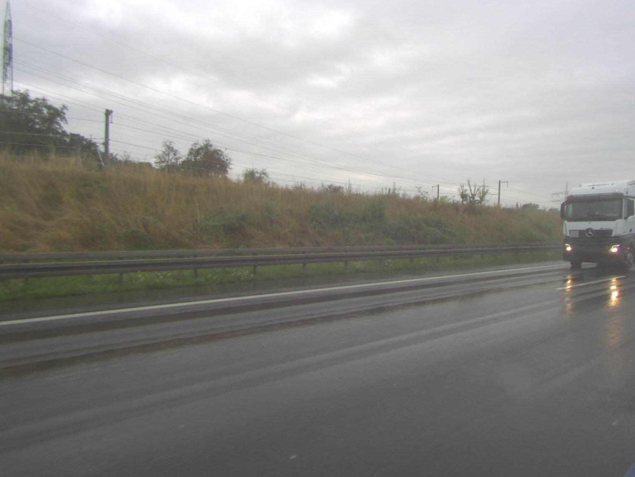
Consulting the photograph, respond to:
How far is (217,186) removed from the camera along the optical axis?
808 inches

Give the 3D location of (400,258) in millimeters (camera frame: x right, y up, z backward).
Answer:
(3576, -814, -17522)

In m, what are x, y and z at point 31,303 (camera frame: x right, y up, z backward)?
(-6.44, -1.41, -9.65)

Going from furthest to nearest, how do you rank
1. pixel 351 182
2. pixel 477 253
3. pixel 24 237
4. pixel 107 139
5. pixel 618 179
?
1. pixel 107 139
2. pixel 351 182
3. pixel 477 253
4. pixel 618 179
5. pixel 24 237

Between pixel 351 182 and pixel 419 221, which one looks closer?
pixel 419 221

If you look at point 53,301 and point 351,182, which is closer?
point 53,301

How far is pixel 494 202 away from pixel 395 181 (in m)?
15.0

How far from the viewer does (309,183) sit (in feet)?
80.8

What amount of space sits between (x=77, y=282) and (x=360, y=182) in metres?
21.9

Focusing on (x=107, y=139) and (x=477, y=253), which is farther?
(x=107, y=139)

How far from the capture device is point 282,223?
1989 cm

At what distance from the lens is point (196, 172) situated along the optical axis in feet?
70.7

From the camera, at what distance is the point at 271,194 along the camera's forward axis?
22.7 meters

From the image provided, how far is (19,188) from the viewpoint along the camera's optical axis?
14996mm

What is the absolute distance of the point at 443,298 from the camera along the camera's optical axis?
28.8 ft

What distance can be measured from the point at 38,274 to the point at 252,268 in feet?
18.6

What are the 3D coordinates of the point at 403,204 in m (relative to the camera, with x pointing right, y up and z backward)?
(5.96, 2.25, -28.45)

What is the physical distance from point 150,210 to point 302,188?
10.0 m

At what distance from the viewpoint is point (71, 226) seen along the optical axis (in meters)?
14.0

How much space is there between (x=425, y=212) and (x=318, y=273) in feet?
54.5

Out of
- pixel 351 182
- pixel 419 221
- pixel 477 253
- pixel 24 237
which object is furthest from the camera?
pixel 351 182

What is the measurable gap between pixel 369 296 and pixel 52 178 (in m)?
13.7

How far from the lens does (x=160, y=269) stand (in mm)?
11907
